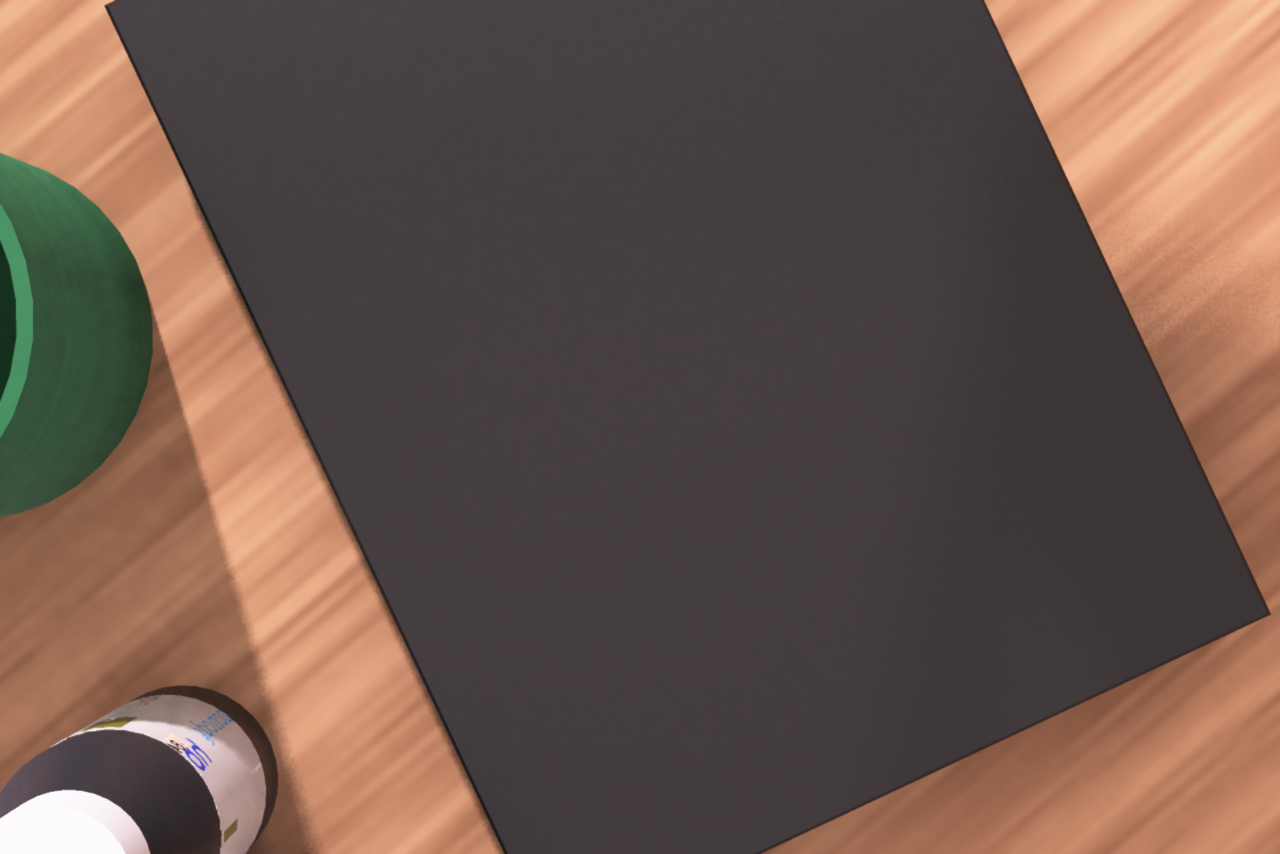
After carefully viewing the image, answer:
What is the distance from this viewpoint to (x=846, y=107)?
0.410 metres

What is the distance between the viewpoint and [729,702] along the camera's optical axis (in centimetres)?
41.1

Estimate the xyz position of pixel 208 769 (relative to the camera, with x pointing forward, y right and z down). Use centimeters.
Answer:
(38.8, -8.5, 6.8)

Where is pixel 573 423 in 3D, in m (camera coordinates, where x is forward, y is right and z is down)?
(0.411, -0.014, -0.001)

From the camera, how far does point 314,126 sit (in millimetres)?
410

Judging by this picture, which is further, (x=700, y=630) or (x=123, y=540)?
(x=123, y=540)

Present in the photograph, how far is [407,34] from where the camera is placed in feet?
1.345

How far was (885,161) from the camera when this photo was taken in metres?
0.410

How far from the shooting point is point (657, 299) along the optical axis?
1.347ft

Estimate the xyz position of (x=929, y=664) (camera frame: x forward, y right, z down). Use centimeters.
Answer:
(41.1, 6.0, 5.0)

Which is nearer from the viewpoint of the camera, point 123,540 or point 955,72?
point 955,72

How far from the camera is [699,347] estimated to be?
0.411 metres

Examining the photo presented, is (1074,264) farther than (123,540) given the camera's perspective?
No

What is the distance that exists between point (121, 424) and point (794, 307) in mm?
150

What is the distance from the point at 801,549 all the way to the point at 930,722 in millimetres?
45

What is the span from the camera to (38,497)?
1.386 feet

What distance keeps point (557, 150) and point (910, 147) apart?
0.074m

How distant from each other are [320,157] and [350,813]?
0.147 meters

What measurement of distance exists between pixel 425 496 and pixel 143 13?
4.58 inches

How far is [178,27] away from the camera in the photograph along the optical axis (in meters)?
0.410

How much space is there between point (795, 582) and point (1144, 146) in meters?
0.128
